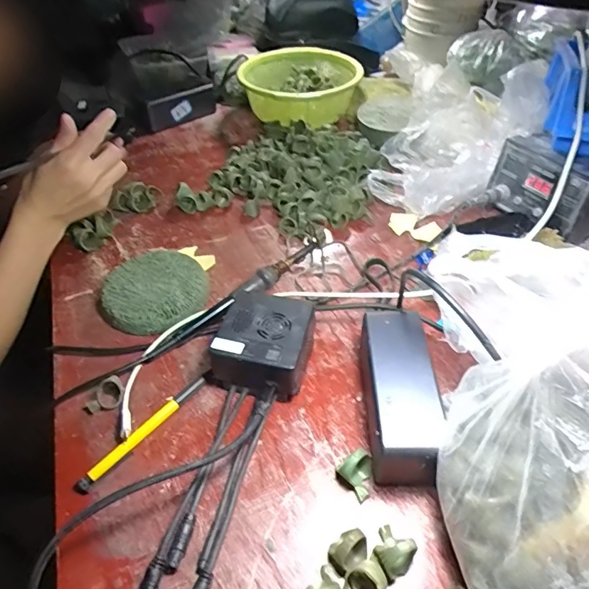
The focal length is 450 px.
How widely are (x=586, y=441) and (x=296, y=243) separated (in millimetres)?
386

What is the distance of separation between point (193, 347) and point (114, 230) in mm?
232

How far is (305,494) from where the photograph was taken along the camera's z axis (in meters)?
0.336

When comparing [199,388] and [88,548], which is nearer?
[88,548]

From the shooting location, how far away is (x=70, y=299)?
0.487 meters

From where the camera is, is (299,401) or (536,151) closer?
(299,401)

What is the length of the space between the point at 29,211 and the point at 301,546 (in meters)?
0.405

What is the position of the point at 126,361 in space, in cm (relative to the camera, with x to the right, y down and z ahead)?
(-15.9, 6.3, 42.8)

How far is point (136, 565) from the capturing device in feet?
0.995

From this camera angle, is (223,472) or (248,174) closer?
(223,472)

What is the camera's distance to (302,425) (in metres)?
0.375

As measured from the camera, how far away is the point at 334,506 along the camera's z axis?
0.329 metres

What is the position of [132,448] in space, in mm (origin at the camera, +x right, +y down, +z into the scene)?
(-129, 123, 361)

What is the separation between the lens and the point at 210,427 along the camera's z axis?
0.376 m

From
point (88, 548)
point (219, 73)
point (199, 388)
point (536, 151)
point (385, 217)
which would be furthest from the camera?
point (219, 73)

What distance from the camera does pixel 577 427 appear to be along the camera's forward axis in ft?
0.742

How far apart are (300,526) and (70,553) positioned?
6.25 inches

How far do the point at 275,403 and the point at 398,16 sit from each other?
86.6 cm

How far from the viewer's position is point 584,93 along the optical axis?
462 millimetres

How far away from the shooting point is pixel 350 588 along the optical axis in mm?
289

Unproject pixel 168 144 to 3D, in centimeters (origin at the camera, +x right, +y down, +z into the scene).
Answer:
(-21.1, -25.2, 76.0)

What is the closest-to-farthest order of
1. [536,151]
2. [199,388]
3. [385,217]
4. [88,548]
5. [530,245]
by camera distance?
[88,548] → [530,245] → [199,388] → [536,151] → [385,217]
